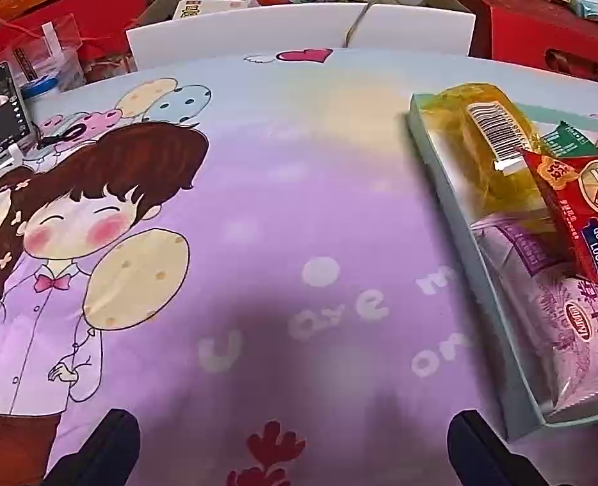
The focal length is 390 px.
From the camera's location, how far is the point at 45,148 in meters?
0.30

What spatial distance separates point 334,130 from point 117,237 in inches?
6.58

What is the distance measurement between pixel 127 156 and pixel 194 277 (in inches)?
5.37

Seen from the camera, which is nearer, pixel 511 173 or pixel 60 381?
pixel 60 381

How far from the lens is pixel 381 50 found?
38.2cm

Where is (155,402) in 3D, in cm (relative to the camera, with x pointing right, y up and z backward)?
(-6.6, -7.1, -16.1)

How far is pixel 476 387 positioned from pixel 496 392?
0.01 meters

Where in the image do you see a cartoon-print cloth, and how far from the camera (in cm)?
(164, 280), 20.2 cm

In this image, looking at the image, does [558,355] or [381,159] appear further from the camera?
[381,159]

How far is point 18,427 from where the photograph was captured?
0.15 meters

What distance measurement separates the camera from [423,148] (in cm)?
25.0

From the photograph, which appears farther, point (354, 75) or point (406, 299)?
point (354, 75)

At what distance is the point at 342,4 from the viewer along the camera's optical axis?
0.39 meters

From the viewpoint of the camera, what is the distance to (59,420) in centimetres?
15.4

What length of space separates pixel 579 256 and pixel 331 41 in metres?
0.38

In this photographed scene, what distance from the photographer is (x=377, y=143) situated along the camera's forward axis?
0.890 feet

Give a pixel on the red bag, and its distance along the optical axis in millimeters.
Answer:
(594, 209), 134 millimeters

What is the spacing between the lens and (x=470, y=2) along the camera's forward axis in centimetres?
46.0

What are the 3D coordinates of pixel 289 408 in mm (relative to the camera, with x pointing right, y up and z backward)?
(-4, -71, -159)

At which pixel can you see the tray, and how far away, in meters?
[523, 421], 0.129 meters
